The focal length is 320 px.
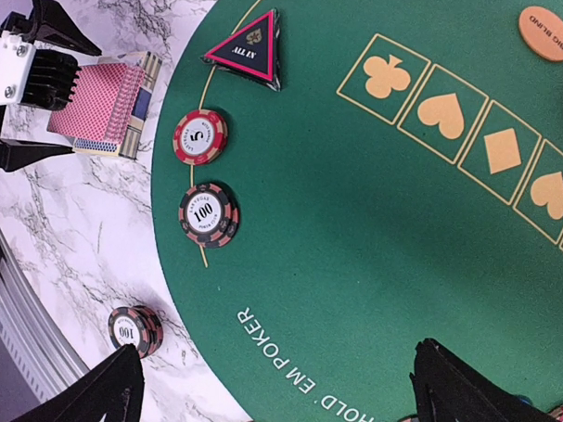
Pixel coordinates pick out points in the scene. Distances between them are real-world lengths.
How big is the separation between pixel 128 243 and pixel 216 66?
0.508 feet

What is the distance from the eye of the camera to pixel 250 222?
0.21m

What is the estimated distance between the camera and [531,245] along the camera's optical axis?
158 mm

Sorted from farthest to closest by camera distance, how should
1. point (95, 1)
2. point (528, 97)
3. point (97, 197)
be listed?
point (95, 1) → point (97, 197) → point (528, 97)

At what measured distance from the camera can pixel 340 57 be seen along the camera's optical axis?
0.20 metres

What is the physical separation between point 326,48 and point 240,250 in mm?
150

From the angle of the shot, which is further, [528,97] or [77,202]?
[77,202]

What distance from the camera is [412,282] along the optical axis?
17.8cm

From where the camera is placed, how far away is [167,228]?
22.4cm

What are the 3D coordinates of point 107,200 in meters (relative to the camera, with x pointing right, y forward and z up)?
(-0.149, 0.245, 0.008)

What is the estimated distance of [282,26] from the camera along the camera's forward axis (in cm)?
21.1

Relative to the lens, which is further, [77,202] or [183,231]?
[77,202]

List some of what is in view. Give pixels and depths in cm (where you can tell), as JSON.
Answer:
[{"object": "dark triangular marker", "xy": [245, 52], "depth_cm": 20.5}, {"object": "red chip", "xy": [198, 137], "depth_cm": 21.0}, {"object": "orange disc", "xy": [545, 32]}, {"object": "black chip", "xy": [208, 213], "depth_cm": 20.8}]

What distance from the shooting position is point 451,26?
17.8cm

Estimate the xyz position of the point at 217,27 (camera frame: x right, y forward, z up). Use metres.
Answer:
(-0.051, 0.226, 0.148)

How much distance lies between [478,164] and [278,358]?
17.7 centimetres

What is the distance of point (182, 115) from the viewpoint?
8.96 inches

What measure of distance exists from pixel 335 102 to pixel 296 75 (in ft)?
0.11
